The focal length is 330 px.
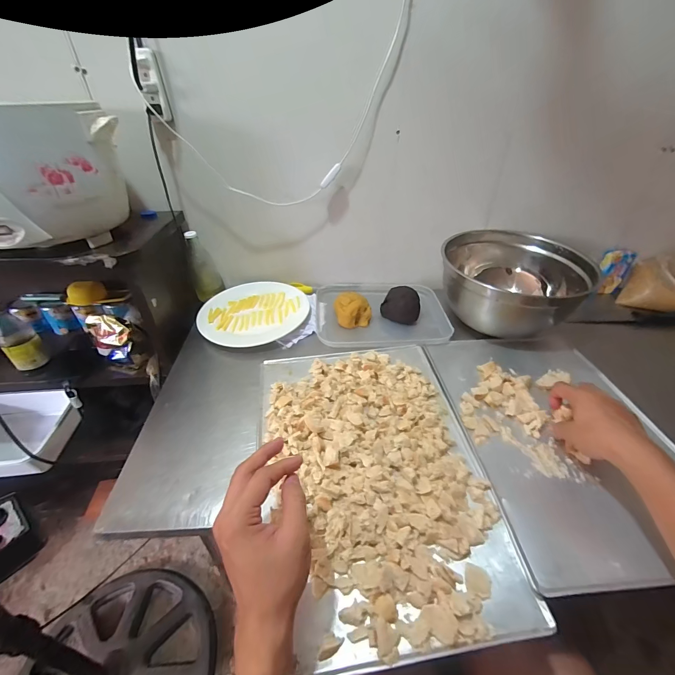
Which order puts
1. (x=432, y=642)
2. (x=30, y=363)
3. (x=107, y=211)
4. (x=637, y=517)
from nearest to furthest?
(x=432, y=642), (x=637, y=517), (x=107, y=211), (x=30, y=363)

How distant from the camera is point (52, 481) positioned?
121.2cm

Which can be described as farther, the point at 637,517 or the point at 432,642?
the point at 637,517

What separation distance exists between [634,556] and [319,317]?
2.129 ft

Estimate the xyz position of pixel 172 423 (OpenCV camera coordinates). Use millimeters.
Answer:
(-270, 141, 536)

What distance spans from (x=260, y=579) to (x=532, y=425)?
18.42 inches

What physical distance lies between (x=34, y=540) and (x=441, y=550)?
2.040 ft

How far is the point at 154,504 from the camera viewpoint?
0.436m

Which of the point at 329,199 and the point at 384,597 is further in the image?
the point at 329,199

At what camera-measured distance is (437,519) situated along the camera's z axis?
422 mm

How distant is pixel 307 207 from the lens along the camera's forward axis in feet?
2.555

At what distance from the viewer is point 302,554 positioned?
11.29 inches

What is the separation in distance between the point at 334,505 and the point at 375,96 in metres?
0.744

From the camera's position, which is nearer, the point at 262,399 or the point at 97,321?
the point at 262,399

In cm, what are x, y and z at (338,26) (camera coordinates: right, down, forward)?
(0.3, -60.4, 63.4)

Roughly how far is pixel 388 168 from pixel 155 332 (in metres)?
0.618

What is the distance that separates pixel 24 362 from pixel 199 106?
659 millimetres

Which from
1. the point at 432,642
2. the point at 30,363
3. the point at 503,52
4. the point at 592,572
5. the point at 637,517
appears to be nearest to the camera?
the point at 432,642

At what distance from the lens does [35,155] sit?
0.452 meters

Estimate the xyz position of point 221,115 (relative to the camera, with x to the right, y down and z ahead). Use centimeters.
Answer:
(-24.0, -45.9, 67.6)

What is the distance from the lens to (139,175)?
740mm

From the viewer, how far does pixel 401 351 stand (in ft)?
2.220

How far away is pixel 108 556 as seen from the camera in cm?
112.1
